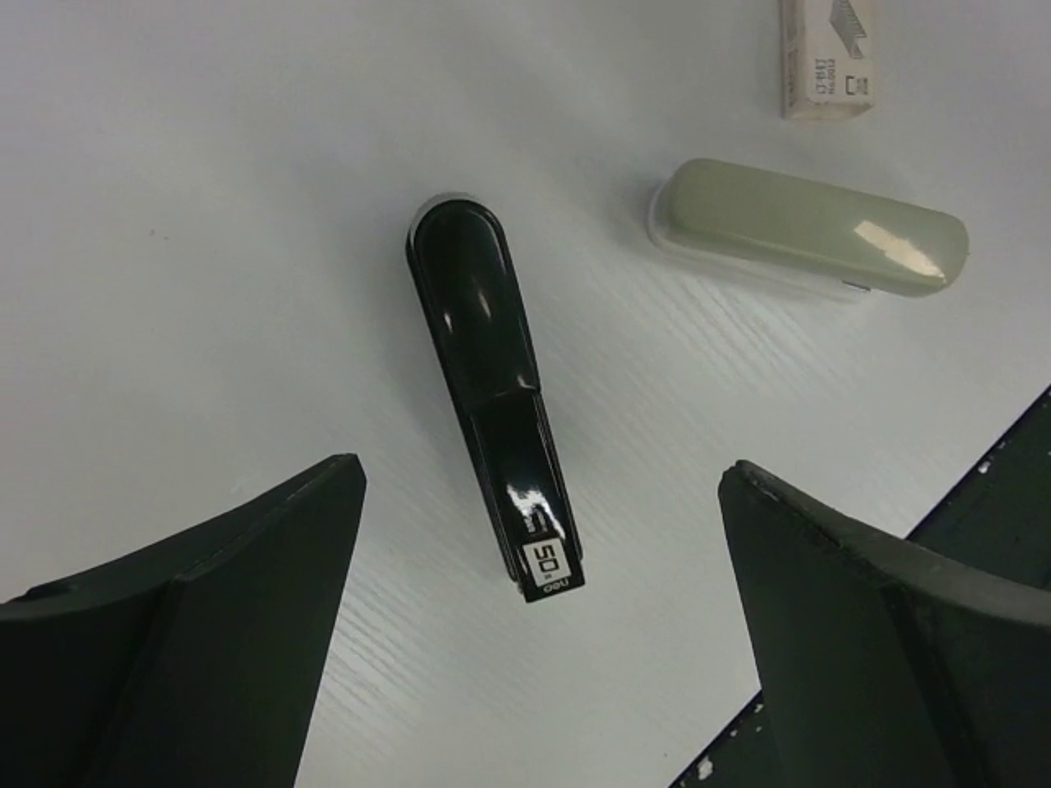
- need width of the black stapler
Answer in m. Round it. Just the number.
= 0.03
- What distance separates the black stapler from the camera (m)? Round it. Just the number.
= 0.19
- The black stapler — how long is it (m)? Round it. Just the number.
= 0.14
